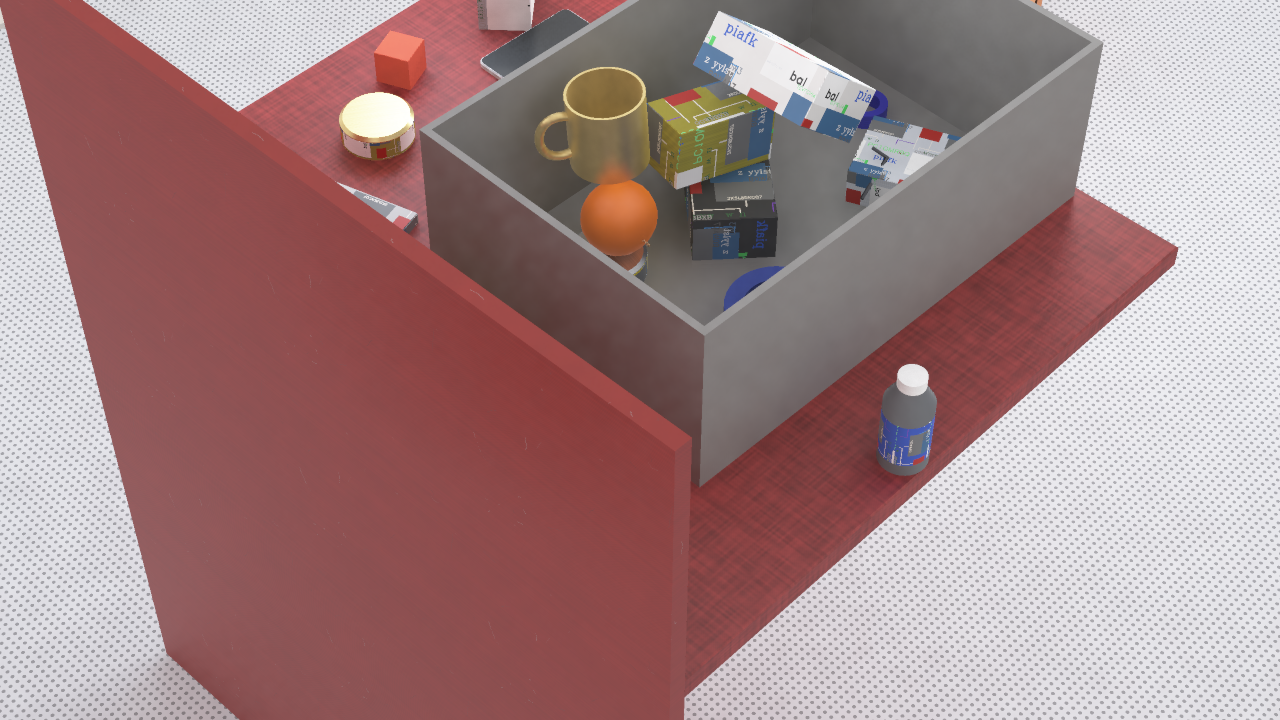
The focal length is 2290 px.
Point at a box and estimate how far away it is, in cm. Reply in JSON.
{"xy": [784, 77], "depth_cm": 233.8}
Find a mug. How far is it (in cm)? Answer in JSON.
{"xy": [602, 126], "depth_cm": 234.4}
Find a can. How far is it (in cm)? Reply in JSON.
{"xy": [377, 126], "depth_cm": 258.8}
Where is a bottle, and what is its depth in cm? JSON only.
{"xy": [906, 422], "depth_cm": 223.0}
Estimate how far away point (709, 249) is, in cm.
247.8
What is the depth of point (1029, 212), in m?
2.501
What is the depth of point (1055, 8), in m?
4.104
